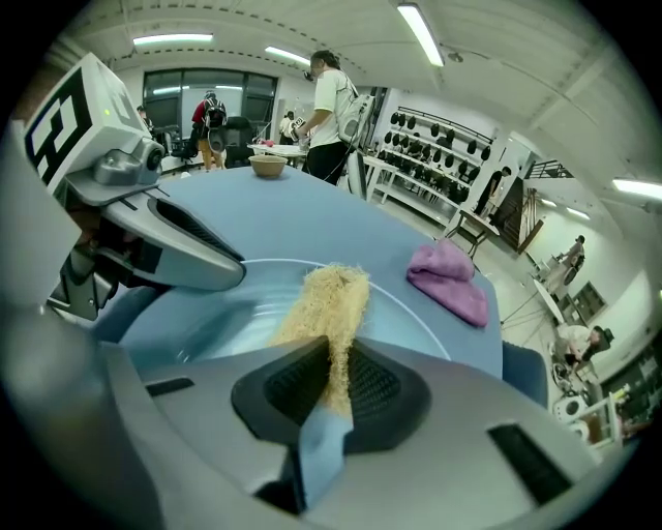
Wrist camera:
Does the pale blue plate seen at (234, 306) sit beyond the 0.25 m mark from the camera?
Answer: No
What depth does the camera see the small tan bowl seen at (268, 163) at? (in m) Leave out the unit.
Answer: 0.37
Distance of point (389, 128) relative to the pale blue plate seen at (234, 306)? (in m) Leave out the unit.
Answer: 3.80
